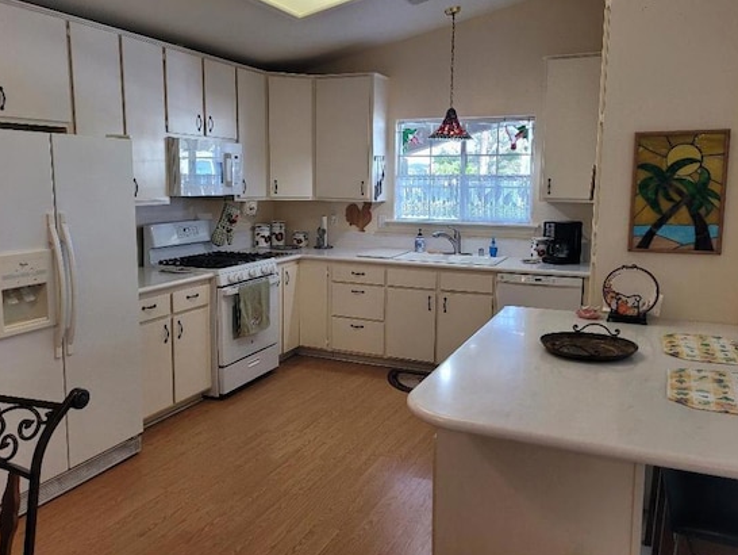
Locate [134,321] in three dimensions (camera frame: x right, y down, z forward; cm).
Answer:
(-120, 23, 317)

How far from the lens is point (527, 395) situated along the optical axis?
5.62 ft

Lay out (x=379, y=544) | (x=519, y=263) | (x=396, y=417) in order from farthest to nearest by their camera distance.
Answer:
(x=519, y=263), (x=396, y=417), (x=379, y=544)

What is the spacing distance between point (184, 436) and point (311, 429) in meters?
0.73

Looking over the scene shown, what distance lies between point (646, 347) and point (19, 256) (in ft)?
8.20

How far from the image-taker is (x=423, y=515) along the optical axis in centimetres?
275

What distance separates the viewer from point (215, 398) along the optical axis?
4.13 metres

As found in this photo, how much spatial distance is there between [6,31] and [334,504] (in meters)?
2.71

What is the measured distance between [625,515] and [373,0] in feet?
11.6

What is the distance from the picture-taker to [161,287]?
3.51 meters

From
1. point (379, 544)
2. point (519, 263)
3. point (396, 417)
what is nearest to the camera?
point (379, 544)

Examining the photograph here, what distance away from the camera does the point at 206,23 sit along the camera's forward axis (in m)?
3.98

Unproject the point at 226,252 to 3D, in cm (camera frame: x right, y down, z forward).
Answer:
(-112, -20, 484)

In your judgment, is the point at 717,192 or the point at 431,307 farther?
the point at 431,307

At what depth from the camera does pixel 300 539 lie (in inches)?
101

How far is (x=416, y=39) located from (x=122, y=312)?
10.8 ft

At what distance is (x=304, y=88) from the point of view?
16.4 feet

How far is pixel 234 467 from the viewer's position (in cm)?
320

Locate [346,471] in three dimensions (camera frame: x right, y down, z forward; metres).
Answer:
(-0.11, 0.99, 3.16)

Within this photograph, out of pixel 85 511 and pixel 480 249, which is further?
pixel 480 249

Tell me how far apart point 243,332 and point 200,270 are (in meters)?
0.51

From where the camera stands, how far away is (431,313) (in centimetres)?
457

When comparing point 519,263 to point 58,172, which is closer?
point 58,172
